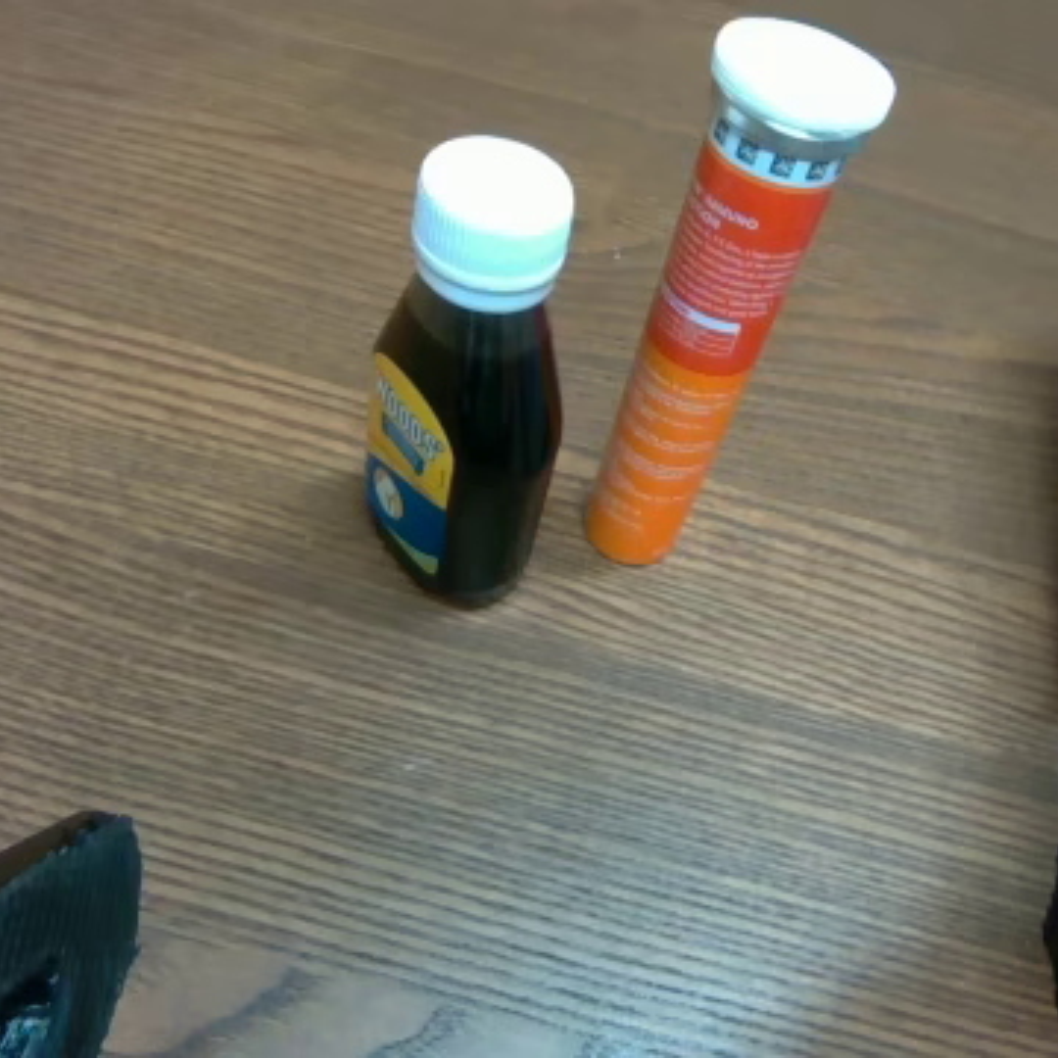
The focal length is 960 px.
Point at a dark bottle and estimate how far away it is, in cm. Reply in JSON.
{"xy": [465, 395], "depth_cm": 19.9}
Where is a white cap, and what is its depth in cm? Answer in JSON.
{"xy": [492, 216], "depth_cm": 17.2}
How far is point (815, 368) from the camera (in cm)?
34.5
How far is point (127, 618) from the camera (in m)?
0.230
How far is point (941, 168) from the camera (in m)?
0.464
